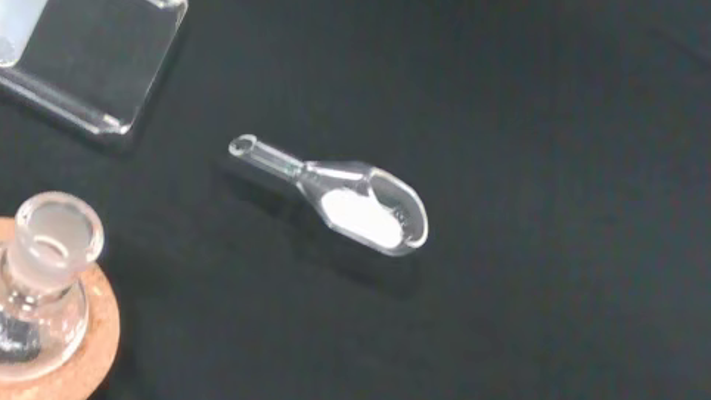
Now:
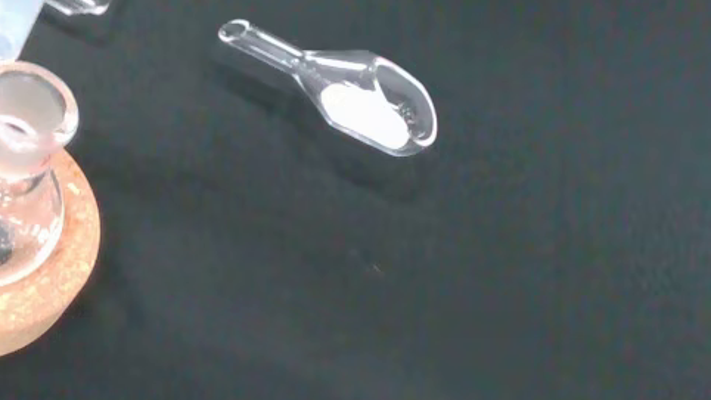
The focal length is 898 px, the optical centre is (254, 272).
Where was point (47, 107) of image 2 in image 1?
[79, 231]
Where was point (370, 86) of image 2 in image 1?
[365, 193]
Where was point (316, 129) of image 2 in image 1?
[316, 230]
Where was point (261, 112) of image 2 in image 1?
[266, 216]
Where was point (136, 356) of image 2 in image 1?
out of view
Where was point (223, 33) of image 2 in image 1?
[233, 147]
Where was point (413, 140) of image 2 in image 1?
[406, 242]
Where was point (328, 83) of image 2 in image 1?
[327, 190]
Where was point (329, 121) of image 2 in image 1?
[329, 224]
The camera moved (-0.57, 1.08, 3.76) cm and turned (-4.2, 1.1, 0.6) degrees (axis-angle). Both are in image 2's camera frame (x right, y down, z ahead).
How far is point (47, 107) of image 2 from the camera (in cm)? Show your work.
Same point in image 1: (79, 231)
Lens distortion: small
With the camera's turn undone = (79, 231) rotated by (4.2, -1.1, -0.6) degrees = (59, 166)
Disparity in y = 166 - 107 = 59 px
Pixels from centre = 166 - 272 = -106 px
Depth = (focal length · move down - pixels from centre · move ahead) / disparity = (898 · 1.08 - (-106) · 3.76) / 59 = (969.84 - (-398.56)) / 59 = 1368.4 / 59 = 23.2 cm
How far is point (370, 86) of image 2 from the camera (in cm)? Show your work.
Same point in image 1: (365, 193)
Lens distortion: small
With the camera's turn undone = (365, 193) rotated by (4.2, -1.1, -0.6) degrees = (347, 125)
Disparity in y = 125 - 86 = 39 px
Pixels from centre = 125 - 272 = -147 px
Depth = (focal length · move down - pixels from centre · move ahead) / disparity = (898 · 1.08 - (-147) · 3.76) / 39 = (969.84 - (-552.72)) / 39 = 1522.56 / 39 = 39.0 cm
